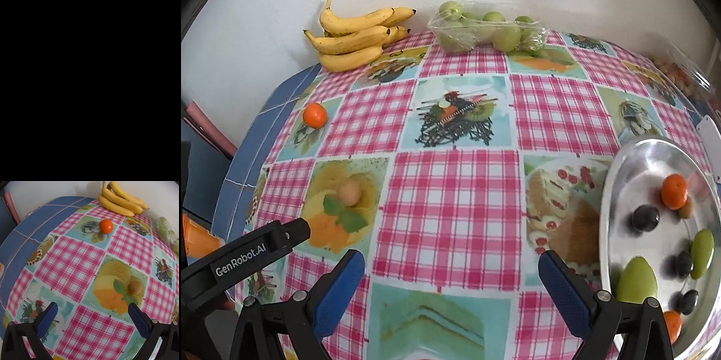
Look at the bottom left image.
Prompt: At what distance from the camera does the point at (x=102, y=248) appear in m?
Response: 0.191

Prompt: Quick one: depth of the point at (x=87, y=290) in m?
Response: 0.154

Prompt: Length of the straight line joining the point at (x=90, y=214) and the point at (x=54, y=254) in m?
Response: 0.192

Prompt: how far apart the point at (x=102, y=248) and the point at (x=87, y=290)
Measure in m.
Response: 0.102

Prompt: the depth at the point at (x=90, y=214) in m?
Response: 0.251

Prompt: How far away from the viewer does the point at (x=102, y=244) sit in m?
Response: 0.196

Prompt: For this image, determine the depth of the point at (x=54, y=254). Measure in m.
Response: 0.185

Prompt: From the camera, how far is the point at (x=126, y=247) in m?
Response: 0.198

